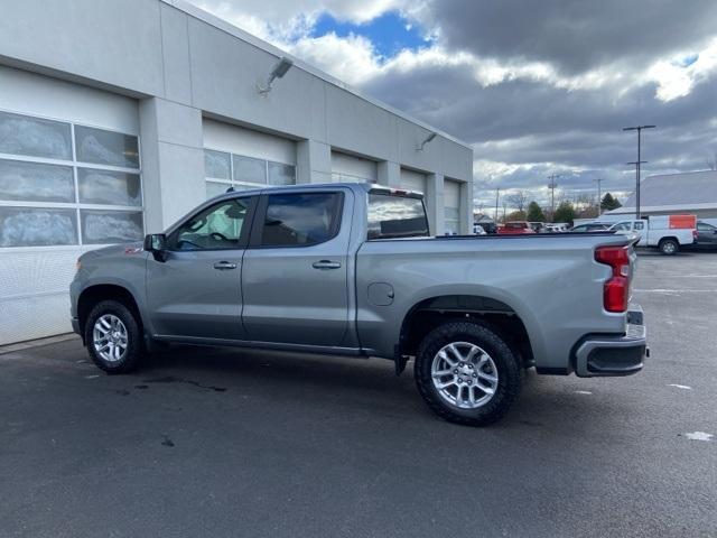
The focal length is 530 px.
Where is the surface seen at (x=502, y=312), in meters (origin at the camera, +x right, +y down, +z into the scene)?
(1.14, 0.34, 4.20)

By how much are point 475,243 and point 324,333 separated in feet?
5.20

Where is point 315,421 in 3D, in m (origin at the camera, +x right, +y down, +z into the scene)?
(-0.36, 1.28, 4.44)

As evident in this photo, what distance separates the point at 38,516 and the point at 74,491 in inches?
11.1

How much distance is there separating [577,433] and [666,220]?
27.9m

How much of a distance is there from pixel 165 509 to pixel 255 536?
0.64 metres

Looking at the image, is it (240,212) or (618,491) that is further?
(240,212)

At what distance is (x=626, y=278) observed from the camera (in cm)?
381

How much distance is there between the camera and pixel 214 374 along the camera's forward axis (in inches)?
234

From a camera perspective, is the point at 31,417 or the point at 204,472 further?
the point at 31,417

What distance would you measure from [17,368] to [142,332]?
6.33 feet

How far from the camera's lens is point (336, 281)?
468 centimetres

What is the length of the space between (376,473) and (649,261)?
2333 cm

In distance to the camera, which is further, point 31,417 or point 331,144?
point 331,144

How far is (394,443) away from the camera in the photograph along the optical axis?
3992 mm

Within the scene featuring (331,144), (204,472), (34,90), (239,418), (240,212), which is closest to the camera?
(204,472)

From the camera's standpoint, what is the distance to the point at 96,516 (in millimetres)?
3020

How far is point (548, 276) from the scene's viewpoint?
3.92 metres

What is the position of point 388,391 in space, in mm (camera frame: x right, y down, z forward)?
(294, 1215, 5250)

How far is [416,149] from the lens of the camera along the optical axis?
1986 centimetres

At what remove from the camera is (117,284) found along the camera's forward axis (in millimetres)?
5816

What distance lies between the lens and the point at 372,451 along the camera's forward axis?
3861 mm

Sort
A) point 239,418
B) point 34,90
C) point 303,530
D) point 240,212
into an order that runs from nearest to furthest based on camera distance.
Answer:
1. point 303,530
2. point 239,418
3. point 240,212
4. point 34,90
